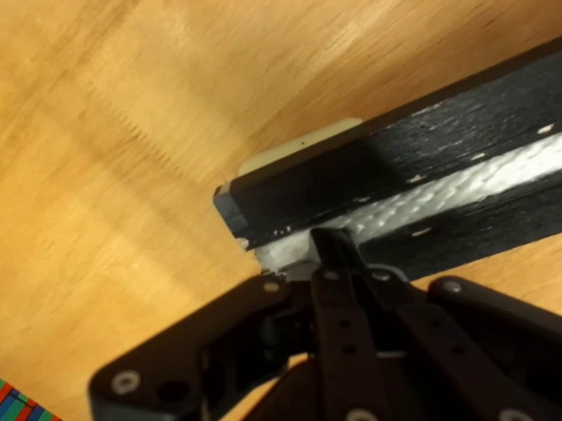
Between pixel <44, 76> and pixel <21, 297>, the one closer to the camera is pixel <44, 76>.
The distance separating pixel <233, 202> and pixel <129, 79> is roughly 4 in.
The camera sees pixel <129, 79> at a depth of 8 in.
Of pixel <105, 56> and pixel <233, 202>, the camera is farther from pixel <105, 56>.
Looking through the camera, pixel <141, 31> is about 8 in away.
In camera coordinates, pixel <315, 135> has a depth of 8 in.
